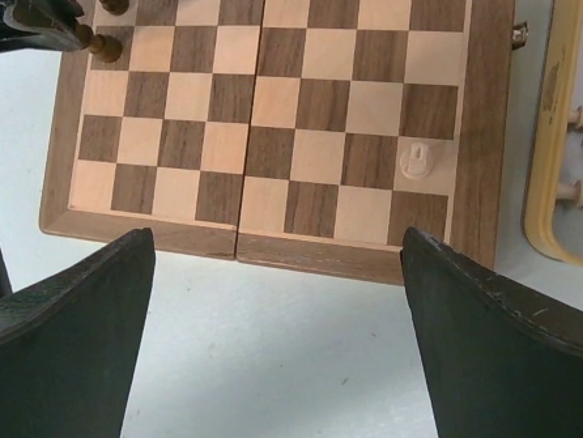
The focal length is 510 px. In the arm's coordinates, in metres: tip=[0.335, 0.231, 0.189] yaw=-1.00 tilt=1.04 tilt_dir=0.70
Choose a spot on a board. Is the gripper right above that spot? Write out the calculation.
Board: at (307, 29)
Going straight down, the gripper lands at: (336, 245)
Offset right in the image ≈ -0.013 m
Offset up in the image ≈ 0.127 m
Image right, in the arm's axes = (cos(yaw), sin(yaw)) = (cos(-1.00), sin(-1.00)) = (0.540, -0.841)
Image up, in the arm's axes = (-sin(yaw), cos(yaw)) = (0.841, 0.540)
Move = offset right * image right + offset up * image up = -0.013 * (0.540, -0.841) + 0.127 * (0.841, 0.540) = (0.100, 0.080) m
Target = tip + move = (0.335, 0.231) + (0.100, 0.080) = (0.435, 0.311) m
Distance to move = sqrt(0.100^2 + 0.080^2) = 0.128 m
Lined up (within 0.02 m)? 0.128 >= 0.02, so no
